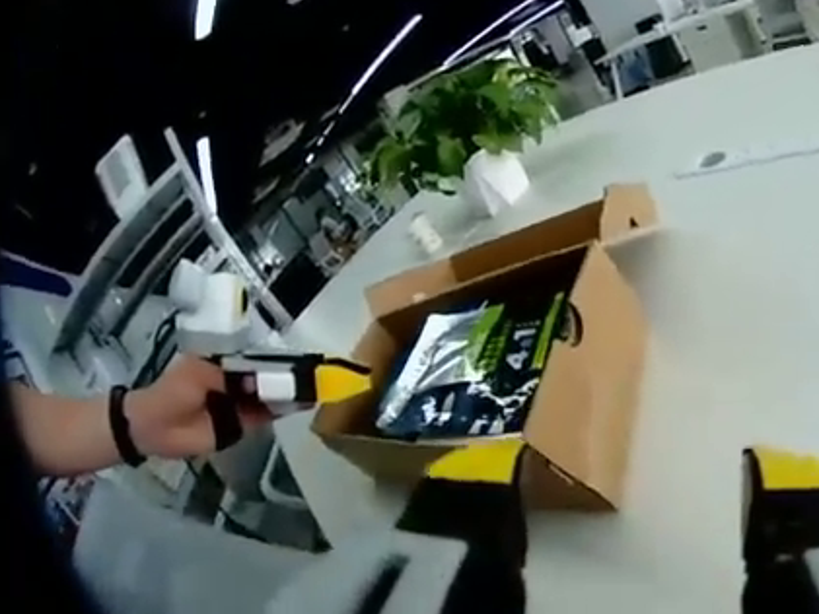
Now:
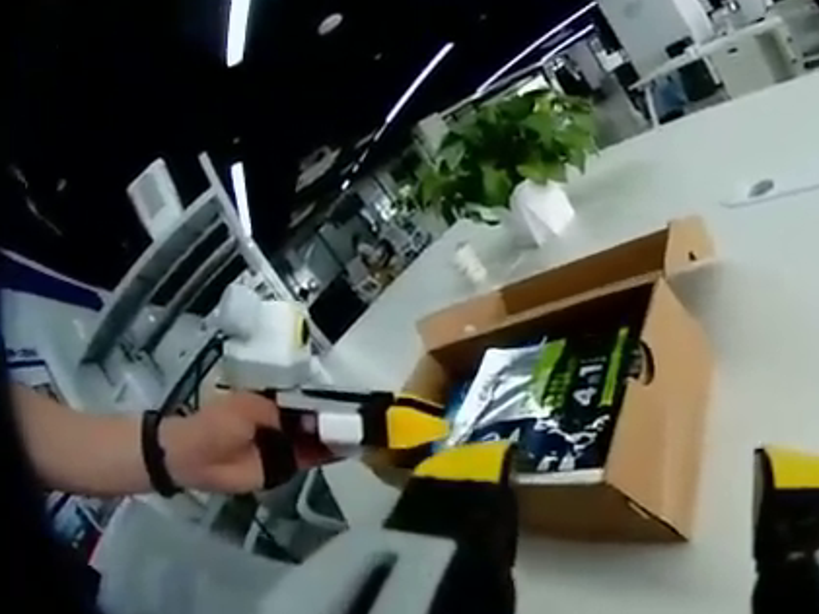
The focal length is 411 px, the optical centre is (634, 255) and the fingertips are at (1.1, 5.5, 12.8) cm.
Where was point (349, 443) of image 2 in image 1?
[283, 401]
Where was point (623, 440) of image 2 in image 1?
[545, 402]
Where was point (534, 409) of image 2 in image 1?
[468, 372]
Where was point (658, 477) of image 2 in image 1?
[583, 442]
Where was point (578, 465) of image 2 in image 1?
[507, 429]
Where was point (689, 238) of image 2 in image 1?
[631, 204]
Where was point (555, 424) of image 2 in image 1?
[487, 388]
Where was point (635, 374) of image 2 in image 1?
[563, 336]
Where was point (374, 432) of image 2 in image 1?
[305, 389]
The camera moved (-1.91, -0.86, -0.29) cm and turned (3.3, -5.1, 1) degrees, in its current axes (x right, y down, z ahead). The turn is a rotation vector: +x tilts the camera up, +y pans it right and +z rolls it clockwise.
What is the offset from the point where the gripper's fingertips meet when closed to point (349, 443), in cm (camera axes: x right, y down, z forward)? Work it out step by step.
Same point in image 1: (283, 401)
Lens distortion: too large to triangulate
Depth ≈ 21.7 cm
Right of the camera ≈ -20.2 cm
Down from the camera ≈ 13.4 cm
From the fingertips = (right, down, depth) − fingertips = (-20.2, 13.4, 21.7) − (1.1, 5.5, 12.8) = (-21.3, 7.9, 8.9) cm
Is that point where the fingertips would close? no
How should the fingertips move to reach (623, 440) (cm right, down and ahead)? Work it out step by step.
Same point in image 1: (545, 402)
Lens distortion: too large to triangulate
Depth ≈ 18.1 cm
Right of the camera ≈ -0.5 cm
Down from the camera ≈ 8.8 cm
From the fingertips = (right, down, depth) − fingertips = (-0.5, 8.8, 18.1) − (1.1, 5.5, 12.8) = (-1.6, 3.3, 5.3) cm
Is that point where the fingertips would close? no
